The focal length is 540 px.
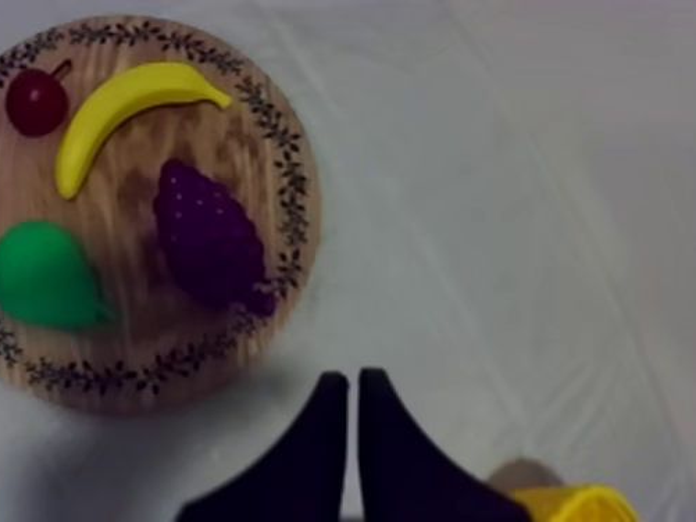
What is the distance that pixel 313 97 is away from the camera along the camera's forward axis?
0.440 m

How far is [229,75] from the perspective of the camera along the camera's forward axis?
40.7 cm

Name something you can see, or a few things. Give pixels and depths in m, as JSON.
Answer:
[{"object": "grapes", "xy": [207, 233], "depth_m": 0.334}, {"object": "board", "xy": [116, 196], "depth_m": 0.360}]

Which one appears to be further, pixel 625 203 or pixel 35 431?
pixel 625 203

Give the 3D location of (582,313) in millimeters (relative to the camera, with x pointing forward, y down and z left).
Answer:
(508, 53, -236)

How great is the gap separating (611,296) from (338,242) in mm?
315

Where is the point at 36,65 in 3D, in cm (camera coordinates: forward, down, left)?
(34.8, -15.0, 24.2)

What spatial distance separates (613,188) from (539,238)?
0.315 ft

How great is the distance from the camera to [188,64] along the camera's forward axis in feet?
1.296

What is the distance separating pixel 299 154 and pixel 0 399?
0.935ft

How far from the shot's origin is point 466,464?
42.3 centimetres

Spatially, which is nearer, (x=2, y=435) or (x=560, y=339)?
(x=2, y=435)

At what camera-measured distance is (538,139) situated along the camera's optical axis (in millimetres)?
531

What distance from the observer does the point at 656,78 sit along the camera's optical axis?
416 mm

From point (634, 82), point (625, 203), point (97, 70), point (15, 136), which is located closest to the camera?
point (15, 136)

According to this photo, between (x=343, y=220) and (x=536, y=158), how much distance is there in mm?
233

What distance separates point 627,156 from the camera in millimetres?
471

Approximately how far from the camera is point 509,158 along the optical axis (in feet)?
1.675
